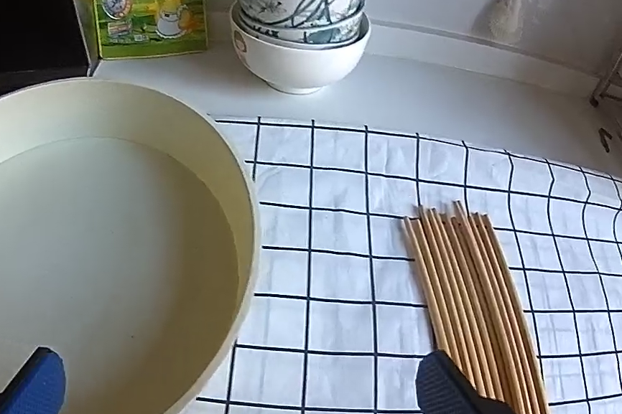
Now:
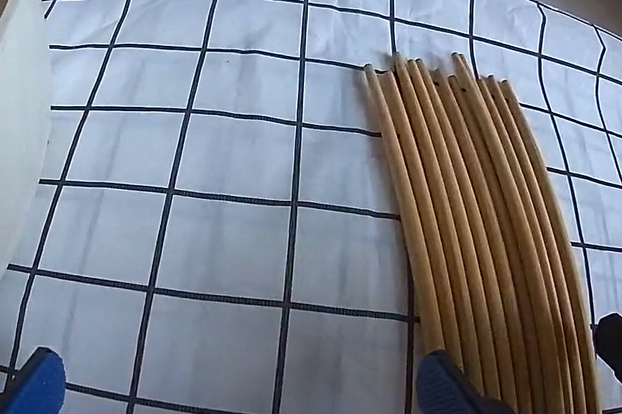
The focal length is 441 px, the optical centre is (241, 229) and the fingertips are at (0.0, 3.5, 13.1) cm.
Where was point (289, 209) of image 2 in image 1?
[372, 306]
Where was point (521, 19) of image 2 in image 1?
[497, 170]
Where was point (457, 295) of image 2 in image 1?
[462, 356]
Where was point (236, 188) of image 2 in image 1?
[343, 296]
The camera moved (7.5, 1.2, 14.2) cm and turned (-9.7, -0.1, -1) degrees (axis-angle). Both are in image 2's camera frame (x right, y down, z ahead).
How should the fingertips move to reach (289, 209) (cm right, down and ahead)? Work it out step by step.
In image 1: (372, 306)
Lens distortion: too large to triangulate
Depth by eye ≈ 16.5 cm
Right of the camera = (x − centre x) × depth / focal length = (289 − 241) × 16.5 / 441 = 1.8 cm
Down from the camera = (y − centre y) × depth / focal length = (209 − 229) × 16.5 / 441 = -0.7 cm
From the fingertips = (right, down, depth) − fingertips = (1.8, -0.7, 16.5) − (0.0, 3.5, 13.1) = (1.8, -4.2, 3.4) cm
If I closed now, would that point be between the fingertips? no
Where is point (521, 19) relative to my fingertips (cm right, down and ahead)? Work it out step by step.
In image 1: (497, 170)
Lens distortion: too large to triangulate
Depth by eye ≈ 19.4 cm
Right of the camera ≈ 16.1 cm
Down from the camera ≈ -12.1 cm
From the fingertips = (right, down, depth) − fingertips = (16.1, -12.1, 19.4) − (0.0, 3.5, 13.1) = (16.1, -15.6, 6.3) cm
If I closed now, would that point be between the fingertips? no
